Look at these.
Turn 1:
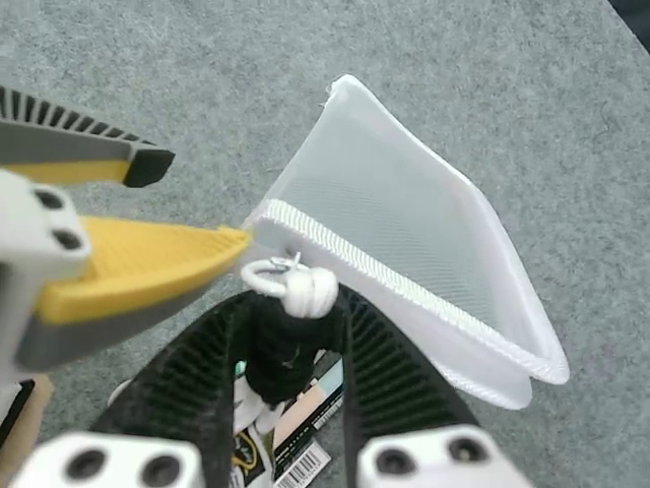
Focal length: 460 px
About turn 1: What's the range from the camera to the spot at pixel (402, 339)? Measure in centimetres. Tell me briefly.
Approximately 10.4 centimetres.

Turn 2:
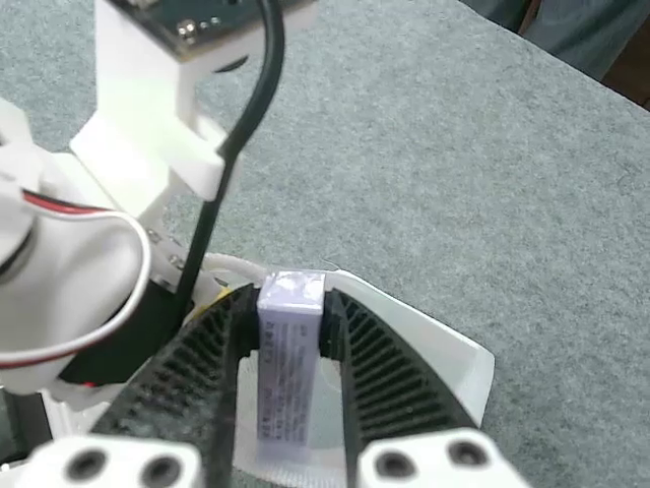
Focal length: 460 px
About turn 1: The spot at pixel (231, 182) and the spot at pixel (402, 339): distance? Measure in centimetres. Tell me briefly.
Straight line: 22.3 centimetres.

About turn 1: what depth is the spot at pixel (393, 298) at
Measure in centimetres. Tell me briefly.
Estimated at 15.5 centimetres.

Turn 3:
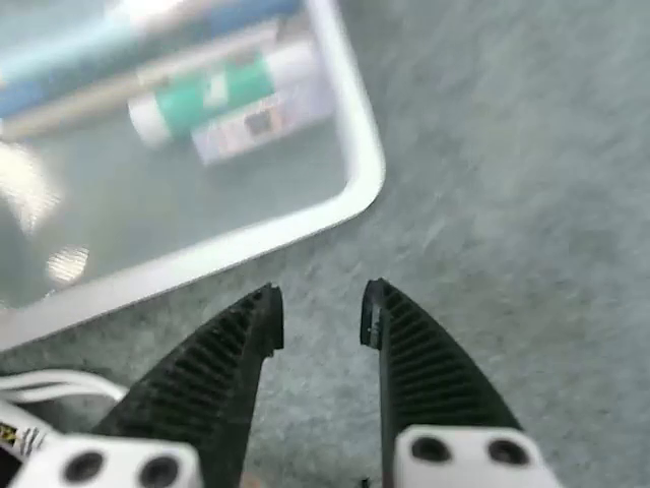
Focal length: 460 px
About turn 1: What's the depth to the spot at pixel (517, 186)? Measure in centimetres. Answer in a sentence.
That's 33.4 centimetres.

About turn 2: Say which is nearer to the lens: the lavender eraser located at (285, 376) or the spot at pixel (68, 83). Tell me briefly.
Going with the lavender eraser located at (285, 376).

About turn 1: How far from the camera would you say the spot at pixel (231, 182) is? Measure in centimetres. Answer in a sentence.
It's about 30.4 centimetres away.

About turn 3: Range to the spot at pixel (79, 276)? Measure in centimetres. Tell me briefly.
Looks like 20.6 centimetres.

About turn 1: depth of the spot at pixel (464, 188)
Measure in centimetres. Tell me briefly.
Estimated at 32.6 centimetres.

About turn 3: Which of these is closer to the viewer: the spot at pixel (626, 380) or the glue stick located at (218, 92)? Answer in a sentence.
The glue stick located at (218, 92) is closest.

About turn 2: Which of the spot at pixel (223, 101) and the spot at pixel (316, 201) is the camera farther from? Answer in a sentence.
I think the spot at pixel (223, 101).

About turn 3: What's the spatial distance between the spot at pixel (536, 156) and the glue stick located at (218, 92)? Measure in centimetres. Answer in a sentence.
My estimate is 15.4 centimetres.

